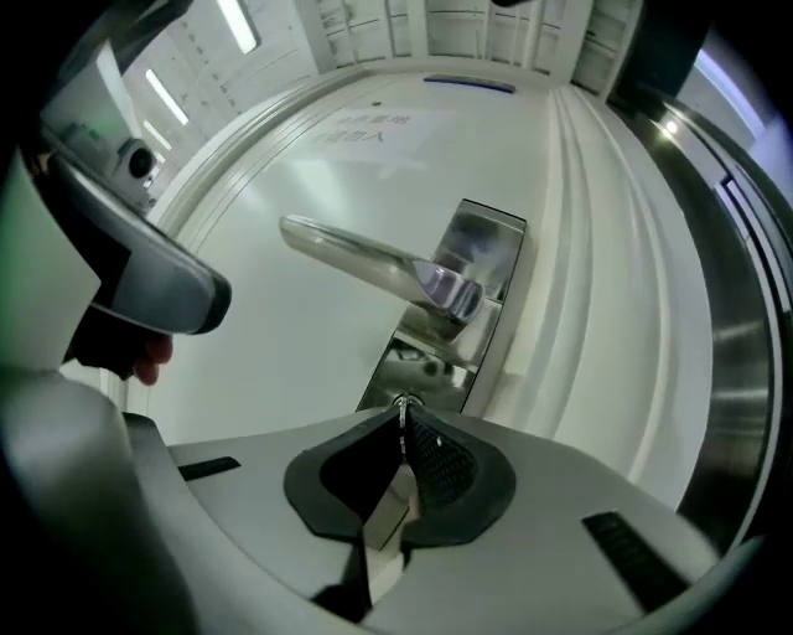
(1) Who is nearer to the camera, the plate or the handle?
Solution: The handle is nearer the lens.
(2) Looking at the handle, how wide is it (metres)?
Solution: That'd be about 0.022 meters.
